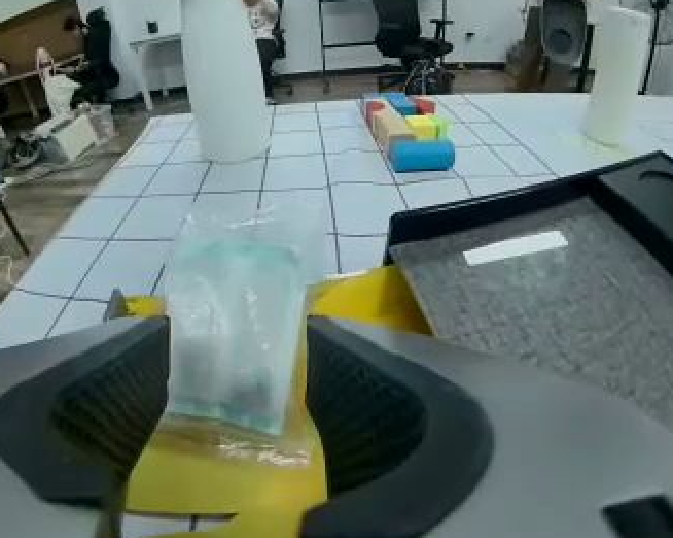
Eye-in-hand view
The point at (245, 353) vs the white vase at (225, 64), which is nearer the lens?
The point at (245, 353).
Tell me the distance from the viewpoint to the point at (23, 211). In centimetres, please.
131 centimetres.
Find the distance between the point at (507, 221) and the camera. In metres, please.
0.18 metres.
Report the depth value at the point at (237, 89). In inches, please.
11 inches.
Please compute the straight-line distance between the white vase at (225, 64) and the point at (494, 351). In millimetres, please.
307 millimetres.
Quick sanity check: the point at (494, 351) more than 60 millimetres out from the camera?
Yes.
